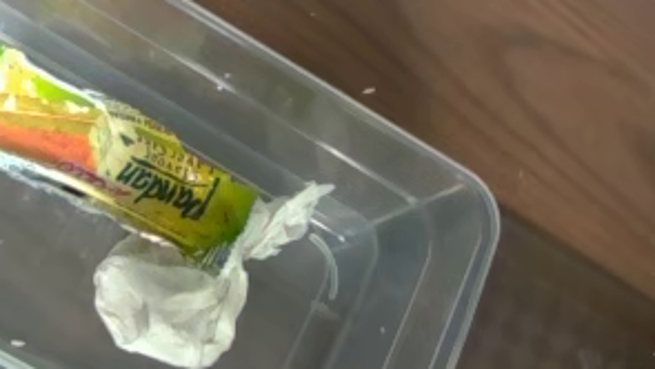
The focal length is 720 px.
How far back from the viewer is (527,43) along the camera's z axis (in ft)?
1.396

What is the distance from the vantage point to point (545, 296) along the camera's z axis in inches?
15.04

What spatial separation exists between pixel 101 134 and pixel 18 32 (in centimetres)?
6.7

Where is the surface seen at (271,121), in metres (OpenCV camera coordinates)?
(-0.022, -0.025, 0.281)

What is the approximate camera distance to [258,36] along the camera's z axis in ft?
1.203

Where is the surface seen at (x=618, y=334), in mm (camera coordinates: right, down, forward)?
(150, 78, 391)

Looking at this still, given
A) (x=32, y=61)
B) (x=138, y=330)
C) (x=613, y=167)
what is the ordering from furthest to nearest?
1. (x=613, y=167)
2. (x=32, y=61)
3. (x=138, y=330)

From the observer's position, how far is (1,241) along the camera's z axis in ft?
0.957

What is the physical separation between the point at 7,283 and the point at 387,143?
16.6 centimetres

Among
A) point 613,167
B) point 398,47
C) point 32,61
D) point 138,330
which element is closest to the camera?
point 138,330

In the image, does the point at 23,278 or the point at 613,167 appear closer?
the point at 23,278

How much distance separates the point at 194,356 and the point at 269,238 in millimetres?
57

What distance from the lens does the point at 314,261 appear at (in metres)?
0.337

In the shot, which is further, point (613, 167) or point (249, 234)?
point (613, 167)

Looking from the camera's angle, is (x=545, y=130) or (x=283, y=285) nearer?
(x=283, y=285)

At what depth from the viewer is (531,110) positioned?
413mm

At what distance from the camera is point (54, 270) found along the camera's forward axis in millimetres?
296

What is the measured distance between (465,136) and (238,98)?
0.159 metres

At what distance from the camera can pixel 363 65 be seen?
1.258 ft

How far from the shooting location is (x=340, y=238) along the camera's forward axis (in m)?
0.341

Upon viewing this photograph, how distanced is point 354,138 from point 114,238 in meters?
0.115

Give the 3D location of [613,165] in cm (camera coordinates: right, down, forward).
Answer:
(16.0, -1.1, 42.2)

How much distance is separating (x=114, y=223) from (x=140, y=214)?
1.21 inches
